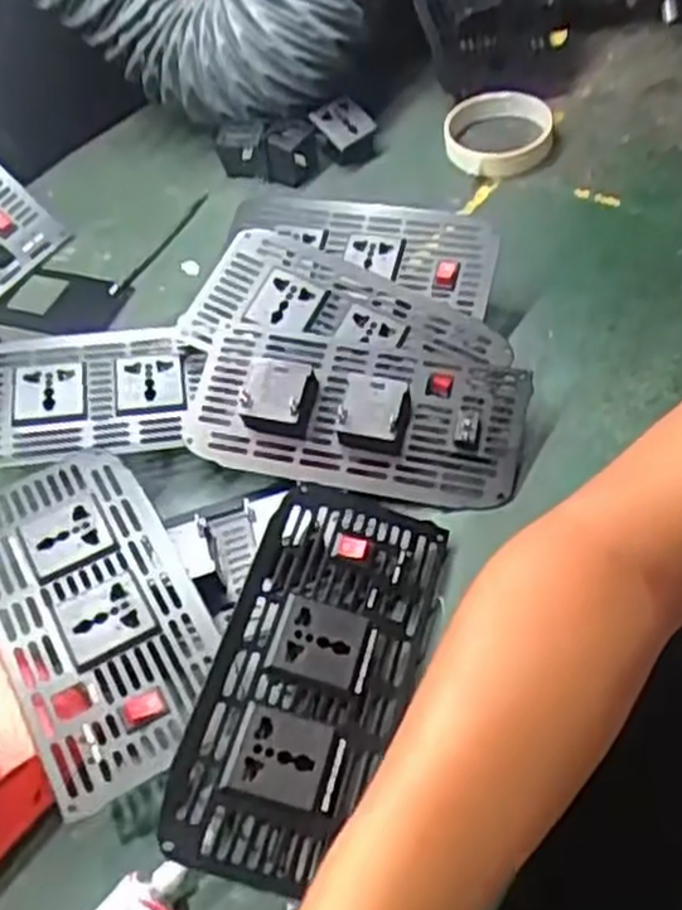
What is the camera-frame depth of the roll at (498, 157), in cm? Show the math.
Edge pixels: (442, 133), (553, 133)
Real size across the line of sight ≈ 8.7 cm
Apparent size = 553 − 442 = 111 px
Focal length ≈ 900 px
Depth = focal length × real size ÷ apparent size = 900 × 8.7 ÷ 111 = 70.5 cm
